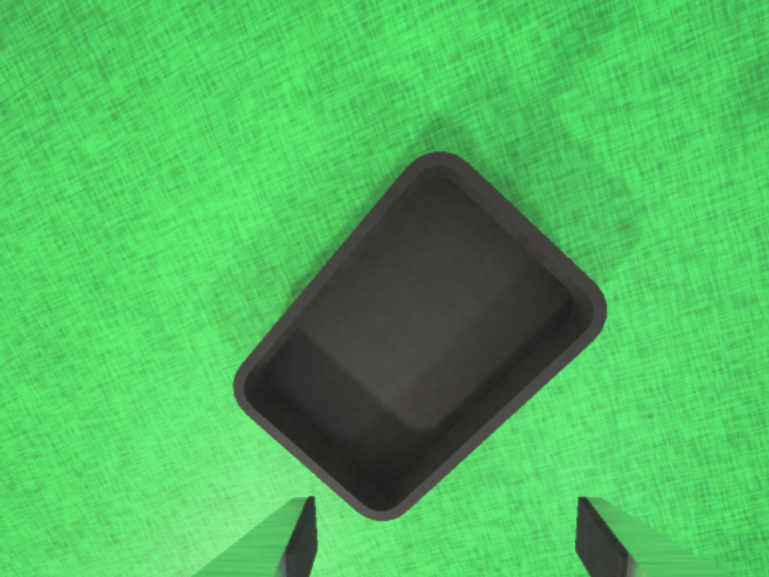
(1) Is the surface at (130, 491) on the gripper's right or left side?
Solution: Hmm, left.
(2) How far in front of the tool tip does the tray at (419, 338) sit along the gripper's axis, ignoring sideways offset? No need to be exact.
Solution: About 0.10 meters along the axis.
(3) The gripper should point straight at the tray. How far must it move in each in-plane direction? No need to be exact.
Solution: 0.01 meters left and 0.03 meters up to line up with the tray.
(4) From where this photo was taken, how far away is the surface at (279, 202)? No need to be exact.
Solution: 0.21 meters.
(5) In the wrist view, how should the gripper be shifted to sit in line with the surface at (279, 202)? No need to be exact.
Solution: I'd say 0.08 meters left and 0.11 meters up.
